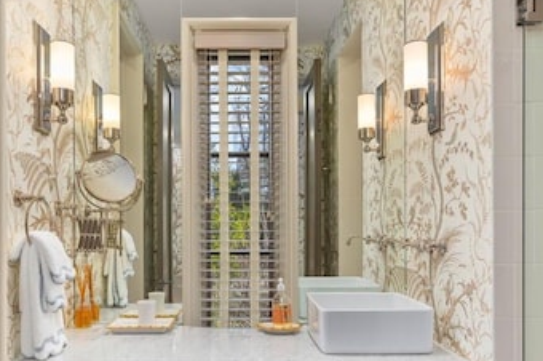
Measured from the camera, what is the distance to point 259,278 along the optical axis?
212 centimetres

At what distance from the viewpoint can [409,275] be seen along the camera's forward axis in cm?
205

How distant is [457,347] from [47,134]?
1564 millimetres

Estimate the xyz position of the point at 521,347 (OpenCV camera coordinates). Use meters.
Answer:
(0.69, 0.46, 1.44)

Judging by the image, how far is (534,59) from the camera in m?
1.50

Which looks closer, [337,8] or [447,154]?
[447,154]

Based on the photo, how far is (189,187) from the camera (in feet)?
6.93

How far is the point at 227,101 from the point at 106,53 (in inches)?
23.5

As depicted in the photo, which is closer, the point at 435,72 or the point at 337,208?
the point at 435,72

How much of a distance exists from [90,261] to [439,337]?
1410 millimetres

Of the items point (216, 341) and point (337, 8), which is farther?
point (337, 8)

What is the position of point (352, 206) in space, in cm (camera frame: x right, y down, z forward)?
(35, 12, 226)

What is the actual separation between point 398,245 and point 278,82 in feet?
2.76

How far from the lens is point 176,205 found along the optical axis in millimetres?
2200

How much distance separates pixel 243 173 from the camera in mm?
2187

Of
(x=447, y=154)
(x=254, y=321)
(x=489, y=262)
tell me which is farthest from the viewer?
(x=254, y=321)

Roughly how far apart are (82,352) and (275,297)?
798 millimetres

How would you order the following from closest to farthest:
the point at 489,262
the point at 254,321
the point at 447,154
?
the point at 489,262
the point at 447,154
the point at 254,321

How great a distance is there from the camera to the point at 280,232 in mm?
2153

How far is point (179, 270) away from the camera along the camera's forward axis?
2180 mm

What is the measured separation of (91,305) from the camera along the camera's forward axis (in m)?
2.06

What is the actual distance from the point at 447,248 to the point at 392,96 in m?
0.76

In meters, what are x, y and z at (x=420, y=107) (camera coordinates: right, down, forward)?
(0.53, -0.26, 1.92)
